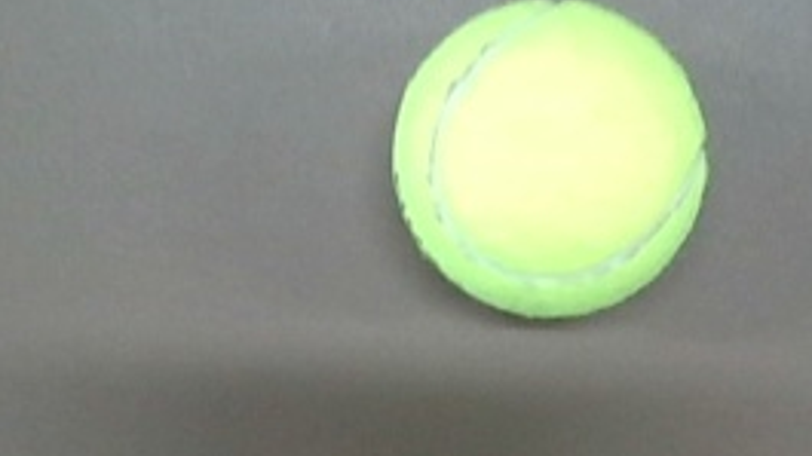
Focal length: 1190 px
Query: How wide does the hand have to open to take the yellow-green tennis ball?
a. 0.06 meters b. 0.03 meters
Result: a. 0.06 meters
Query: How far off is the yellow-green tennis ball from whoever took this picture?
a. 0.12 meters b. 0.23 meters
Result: b. 0.23 meters
